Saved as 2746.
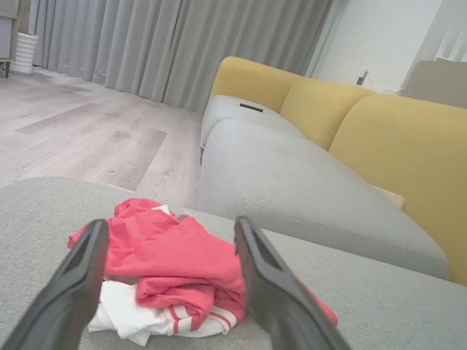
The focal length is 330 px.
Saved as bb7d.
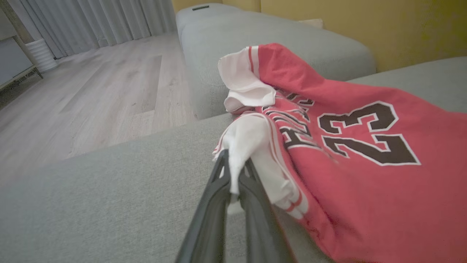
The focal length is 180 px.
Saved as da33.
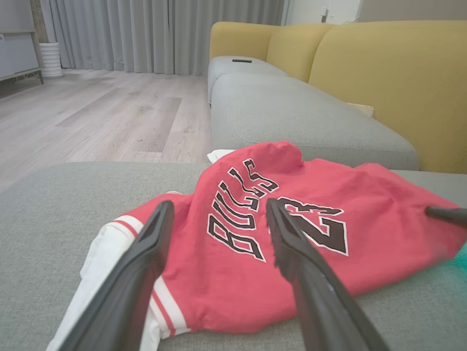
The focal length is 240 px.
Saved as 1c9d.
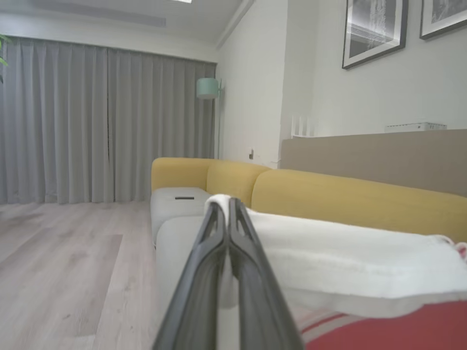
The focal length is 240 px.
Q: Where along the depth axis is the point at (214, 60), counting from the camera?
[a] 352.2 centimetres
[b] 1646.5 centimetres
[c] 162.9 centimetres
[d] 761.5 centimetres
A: a
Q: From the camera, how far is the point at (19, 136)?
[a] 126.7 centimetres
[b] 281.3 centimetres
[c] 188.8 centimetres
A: b
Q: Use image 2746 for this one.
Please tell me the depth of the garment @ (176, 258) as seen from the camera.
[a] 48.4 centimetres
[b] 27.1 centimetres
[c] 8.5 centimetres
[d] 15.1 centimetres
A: b
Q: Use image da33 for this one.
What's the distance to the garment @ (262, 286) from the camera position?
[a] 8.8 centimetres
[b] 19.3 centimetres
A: b
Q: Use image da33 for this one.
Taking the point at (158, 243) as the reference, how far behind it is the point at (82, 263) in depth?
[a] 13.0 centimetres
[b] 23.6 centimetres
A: a
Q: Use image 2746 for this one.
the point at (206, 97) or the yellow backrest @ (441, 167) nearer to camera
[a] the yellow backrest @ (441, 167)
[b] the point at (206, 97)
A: a
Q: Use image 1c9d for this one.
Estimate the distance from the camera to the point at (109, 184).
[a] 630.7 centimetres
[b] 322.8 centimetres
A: b
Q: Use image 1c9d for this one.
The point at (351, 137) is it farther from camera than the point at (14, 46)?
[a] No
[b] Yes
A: a
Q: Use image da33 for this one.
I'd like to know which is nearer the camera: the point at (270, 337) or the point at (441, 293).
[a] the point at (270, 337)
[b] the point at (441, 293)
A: a
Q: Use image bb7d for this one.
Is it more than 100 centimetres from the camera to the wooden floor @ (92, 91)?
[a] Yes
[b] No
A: a
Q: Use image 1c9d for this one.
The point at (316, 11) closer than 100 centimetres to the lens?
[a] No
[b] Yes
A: a
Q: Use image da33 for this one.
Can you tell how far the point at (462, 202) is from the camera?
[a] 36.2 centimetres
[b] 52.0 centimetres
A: a
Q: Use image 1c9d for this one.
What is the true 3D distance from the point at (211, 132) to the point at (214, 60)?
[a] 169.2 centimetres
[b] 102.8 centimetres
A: b
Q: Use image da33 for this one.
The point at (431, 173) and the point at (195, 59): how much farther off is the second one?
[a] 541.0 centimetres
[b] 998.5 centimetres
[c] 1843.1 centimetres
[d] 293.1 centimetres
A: d
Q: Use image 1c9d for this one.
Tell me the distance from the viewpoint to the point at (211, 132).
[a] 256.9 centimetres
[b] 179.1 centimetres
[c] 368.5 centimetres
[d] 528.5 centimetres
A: c
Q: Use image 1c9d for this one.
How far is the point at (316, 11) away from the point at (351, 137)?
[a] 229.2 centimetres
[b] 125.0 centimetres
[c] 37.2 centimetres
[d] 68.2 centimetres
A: b
